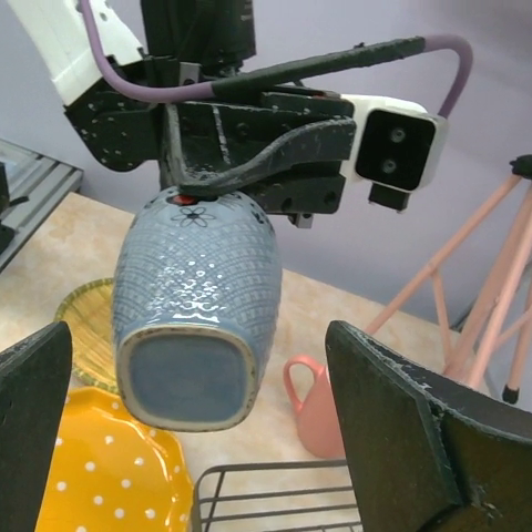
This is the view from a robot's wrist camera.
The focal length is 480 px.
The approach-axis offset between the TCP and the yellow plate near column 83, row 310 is 24 cm.
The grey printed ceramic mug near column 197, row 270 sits 2 cm from the gripper's fingertips.
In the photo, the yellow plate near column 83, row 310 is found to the left of the gripper.
